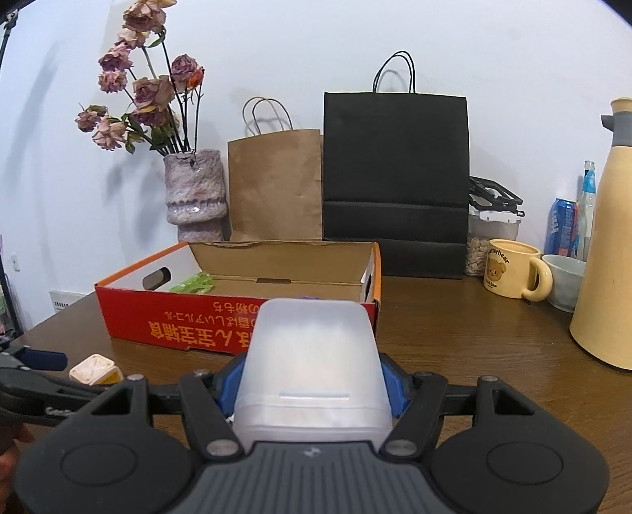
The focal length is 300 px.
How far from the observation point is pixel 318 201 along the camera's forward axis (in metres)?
0.565

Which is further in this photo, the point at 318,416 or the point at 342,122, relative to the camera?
the point at 342,122

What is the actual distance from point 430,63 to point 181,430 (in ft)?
2.336

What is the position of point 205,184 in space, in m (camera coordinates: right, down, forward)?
(-0.218, -0.148, 0.567)

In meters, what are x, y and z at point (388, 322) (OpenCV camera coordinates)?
(0.088, 0.079, 0.356)

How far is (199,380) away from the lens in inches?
3.39

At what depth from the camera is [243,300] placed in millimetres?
258

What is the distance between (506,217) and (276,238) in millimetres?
433

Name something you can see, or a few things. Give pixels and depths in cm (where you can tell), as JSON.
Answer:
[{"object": "cream jug", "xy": [613, 237]}, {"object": "translucent white plastic container", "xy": [312, 360], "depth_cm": 9.7}, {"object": "red cardboard box", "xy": [182, 315], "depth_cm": 27.6}, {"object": "vase", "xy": [196, 194], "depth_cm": 55.8}, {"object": "adapter", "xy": [96, 370], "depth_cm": 19.9}, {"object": "yellow mug", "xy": [515, 268], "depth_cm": 39.8}]

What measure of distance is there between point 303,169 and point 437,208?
10.03 inches

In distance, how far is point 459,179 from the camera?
0.462 metres

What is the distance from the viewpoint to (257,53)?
0.567 m

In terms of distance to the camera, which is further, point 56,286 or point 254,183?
point 56,286

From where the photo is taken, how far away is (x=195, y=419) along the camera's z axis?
62 millimetres

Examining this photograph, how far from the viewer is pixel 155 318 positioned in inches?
11.24

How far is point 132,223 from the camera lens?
0.749 meters

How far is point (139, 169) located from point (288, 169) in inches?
17.66

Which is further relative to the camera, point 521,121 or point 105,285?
point 521,121
